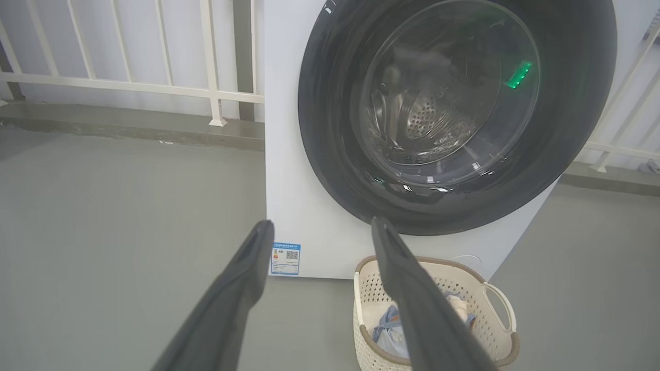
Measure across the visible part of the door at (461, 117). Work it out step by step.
True size ≈ 47.2 cm
Edges: (298, 117), (598, 117)
Size in the image = 598 - 298 = 300 px
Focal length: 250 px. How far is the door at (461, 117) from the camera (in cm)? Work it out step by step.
Distance = focal length × true size / size in the image = 250 × 47.2 / 300 = 39.3 cm
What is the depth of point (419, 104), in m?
0.445
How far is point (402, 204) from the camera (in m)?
0.474
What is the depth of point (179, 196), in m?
0.851
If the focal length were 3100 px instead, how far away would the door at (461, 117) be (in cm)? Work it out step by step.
Distance = focal length × true size / size in the image = 3100 × 47.2 / 300 = 487.7 cm
